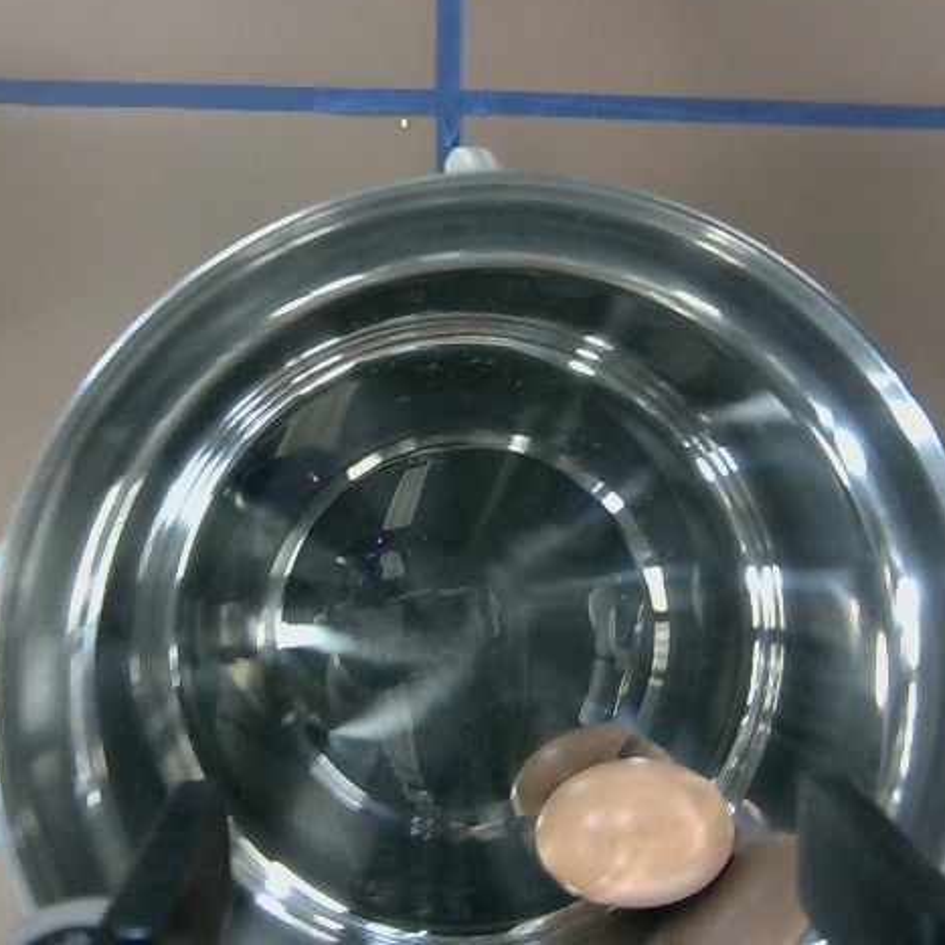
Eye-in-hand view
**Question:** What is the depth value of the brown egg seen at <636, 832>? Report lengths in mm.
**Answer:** 263 mm.

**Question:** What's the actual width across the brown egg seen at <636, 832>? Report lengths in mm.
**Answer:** 54 mm.

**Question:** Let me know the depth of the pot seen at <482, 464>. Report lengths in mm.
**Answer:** 304 mm.

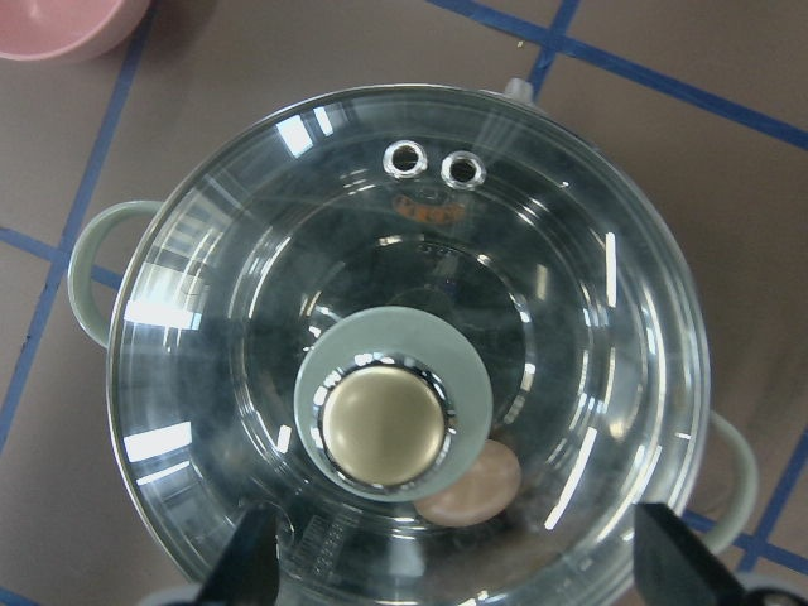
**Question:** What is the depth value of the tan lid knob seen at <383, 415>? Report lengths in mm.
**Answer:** 171 mm.

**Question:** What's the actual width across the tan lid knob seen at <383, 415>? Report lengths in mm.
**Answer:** 36 mm.

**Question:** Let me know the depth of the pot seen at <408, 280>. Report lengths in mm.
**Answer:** 318 mm.

